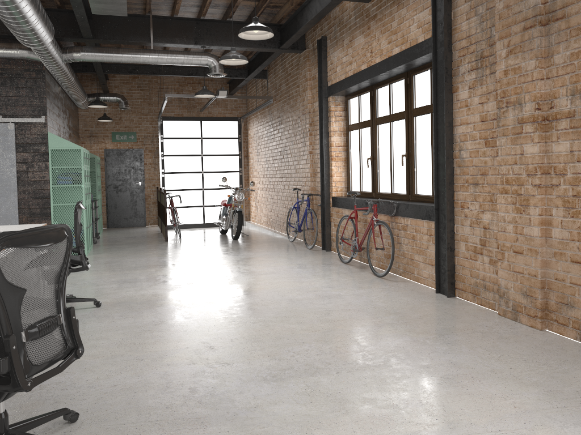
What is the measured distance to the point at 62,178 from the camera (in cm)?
836

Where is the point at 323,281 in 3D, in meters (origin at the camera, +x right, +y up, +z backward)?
(0.40, -1.08, -6.02)

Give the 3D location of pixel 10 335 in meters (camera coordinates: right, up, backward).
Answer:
(-1.15, -0.59, -2.06)

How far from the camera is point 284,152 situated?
1082 cm

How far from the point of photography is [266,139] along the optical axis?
40.2ft

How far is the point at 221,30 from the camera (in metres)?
8.82

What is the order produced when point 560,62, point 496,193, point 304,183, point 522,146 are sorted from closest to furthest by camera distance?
point 560,62 < point 522,146 < point 496,193 < point 304,183

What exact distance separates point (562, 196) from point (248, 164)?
1095 centimetres

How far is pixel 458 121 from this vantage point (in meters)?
4.99

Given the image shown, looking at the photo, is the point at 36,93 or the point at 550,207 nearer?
the point at 550,207

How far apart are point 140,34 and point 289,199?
4336mm

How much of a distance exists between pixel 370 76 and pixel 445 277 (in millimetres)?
2955

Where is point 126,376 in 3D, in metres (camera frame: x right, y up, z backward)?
(-1.07, -1.20, -3.26)

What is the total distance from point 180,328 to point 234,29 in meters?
6.13

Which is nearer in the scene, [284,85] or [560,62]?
[560,62]

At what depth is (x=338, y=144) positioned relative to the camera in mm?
8261

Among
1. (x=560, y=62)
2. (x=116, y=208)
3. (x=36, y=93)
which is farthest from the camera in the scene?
(x=116, y=208)

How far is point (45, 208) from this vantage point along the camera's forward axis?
8259mm

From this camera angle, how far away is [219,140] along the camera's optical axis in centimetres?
1413

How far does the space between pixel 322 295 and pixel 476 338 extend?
72.8 inches

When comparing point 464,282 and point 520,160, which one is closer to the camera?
point 520,160

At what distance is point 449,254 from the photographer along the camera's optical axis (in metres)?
5.10

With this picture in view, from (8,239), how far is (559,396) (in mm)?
2939
